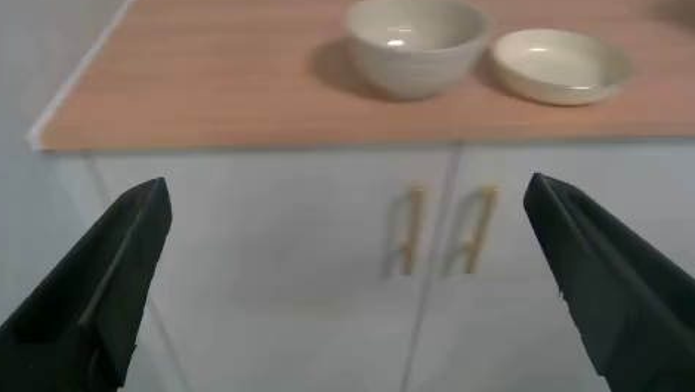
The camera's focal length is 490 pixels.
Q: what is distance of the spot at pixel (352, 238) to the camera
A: 20.2 inches
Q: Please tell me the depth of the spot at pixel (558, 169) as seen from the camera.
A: 18.2 inches
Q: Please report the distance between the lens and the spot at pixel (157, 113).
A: 16.7 inches
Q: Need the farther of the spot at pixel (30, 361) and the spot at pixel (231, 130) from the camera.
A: the spot at pixel (231, 130)
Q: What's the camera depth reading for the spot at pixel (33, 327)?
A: 3.0 inches
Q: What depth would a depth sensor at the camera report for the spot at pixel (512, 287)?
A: 22.8 inches
